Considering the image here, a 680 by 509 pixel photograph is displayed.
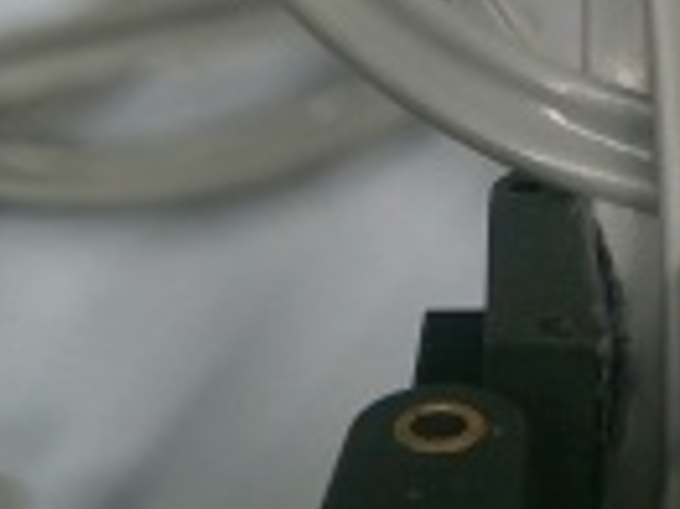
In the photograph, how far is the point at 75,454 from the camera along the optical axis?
0.174 m

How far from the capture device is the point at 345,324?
0.176 meters

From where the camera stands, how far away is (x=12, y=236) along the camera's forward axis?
0.611 ft

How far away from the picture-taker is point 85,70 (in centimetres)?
19.2

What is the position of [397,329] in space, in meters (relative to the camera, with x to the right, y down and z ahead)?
(0.009, 0.011, 0.175)

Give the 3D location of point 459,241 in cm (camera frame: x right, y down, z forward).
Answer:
(1.9, -0.2, 17.8)

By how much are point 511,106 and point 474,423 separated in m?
0.036

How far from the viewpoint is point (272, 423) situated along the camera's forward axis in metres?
0.172

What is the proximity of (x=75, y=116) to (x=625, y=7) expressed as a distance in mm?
110

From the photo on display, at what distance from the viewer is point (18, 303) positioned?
0.600ft

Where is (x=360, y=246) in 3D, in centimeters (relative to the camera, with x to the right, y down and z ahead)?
(0.4, -0.1, 18.0)

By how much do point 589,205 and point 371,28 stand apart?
0.082 ft

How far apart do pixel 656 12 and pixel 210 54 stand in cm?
10.6

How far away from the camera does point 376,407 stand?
0.077 meters

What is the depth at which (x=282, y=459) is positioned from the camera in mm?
170

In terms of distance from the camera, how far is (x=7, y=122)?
0.618ft

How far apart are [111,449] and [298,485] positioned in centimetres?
2.8
